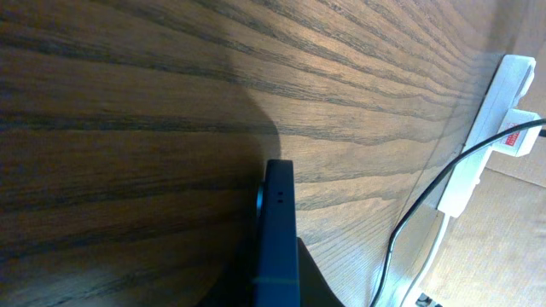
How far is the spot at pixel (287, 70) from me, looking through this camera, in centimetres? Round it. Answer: about 8 cm
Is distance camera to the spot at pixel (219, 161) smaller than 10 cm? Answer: yes
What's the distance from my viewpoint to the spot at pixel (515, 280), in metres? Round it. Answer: about 0.66 m
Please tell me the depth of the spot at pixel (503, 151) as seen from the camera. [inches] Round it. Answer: about 12 in
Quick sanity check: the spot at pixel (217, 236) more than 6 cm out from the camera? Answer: yes
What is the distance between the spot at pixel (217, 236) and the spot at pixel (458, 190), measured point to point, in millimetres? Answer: about 371 mm
